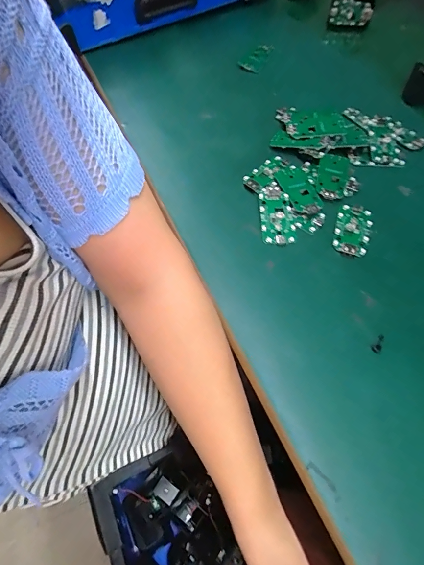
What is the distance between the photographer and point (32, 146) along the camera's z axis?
173 millimetres

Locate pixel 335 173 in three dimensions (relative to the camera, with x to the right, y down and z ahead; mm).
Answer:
(130, -115, 358)

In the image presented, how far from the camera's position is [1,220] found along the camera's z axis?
0.602 feet

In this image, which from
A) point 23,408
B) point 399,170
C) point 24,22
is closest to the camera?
point 24,22

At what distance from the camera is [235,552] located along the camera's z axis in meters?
0.351

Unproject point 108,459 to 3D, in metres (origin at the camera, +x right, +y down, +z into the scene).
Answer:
(-0.106, 0.182, 0.348)

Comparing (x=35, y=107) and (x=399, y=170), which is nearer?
(x=35, y=107)

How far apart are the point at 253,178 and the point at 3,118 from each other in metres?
0.243

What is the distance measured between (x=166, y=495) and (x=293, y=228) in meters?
0.332

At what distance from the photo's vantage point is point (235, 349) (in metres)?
0.266

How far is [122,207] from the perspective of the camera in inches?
8.25

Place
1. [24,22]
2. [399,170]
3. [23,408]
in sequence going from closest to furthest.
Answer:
[24,22], [23,408], [399,170]

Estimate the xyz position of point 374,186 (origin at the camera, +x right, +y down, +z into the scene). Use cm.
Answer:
(17.6, -10.4, 36.8)

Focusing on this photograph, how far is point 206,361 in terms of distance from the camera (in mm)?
251

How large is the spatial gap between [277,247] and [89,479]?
295 millimetres

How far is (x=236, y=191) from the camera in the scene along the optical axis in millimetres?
355

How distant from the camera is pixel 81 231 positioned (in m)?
0.206

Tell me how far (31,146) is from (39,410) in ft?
0.486

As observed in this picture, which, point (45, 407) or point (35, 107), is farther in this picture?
point (45, 407)

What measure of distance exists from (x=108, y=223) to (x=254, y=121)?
290mm

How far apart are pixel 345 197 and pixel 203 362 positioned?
0.225m

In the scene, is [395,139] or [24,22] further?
[395,139]

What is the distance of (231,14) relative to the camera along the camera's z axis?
53.6 cm
